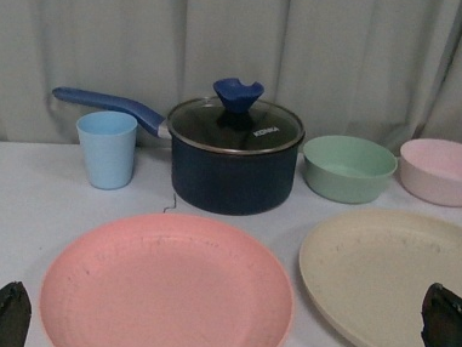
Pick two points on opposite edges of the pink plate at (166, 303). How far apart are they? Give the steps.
True size ≈ 22.2 cm
Edges: (39, 306), (292, 306)
Size in the image = 292 - 39 = 253 px
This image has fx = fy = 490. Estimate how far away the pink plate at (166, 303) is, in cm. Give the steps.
Distance = focal length * true size / size in the image = 490 * 22.2 / 253 = 43.0 cm
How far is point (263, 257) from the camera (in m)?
0.48
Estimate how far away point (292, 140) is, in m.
0.57
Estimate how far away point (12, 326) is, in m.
0.09
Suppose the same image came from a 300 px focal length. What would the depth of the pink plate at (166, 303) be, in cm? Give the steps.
Distance = focal length * true size / size in the image = 300 * 22.2 / 253 = 26.3 cm
